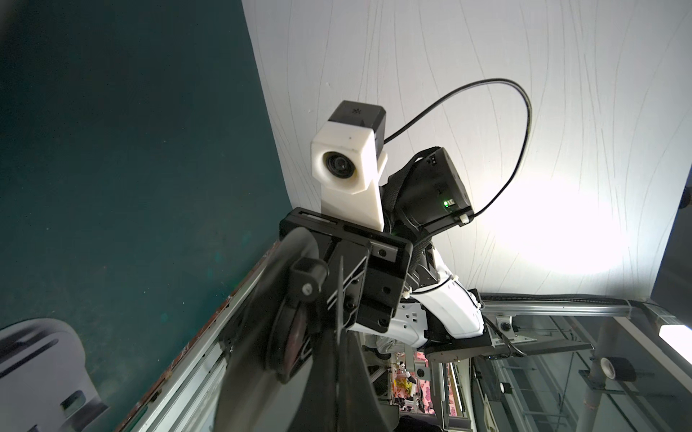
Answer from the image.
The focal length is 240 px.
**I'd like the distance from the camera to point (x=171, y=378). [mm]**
about 310 millimeters

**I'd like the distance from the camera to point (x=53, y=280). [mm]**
about 213 millimeters

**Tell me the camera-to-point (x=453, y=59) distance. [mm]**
about 543 millimeters

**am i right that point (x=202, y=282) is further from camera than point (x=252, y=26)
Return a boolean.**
false

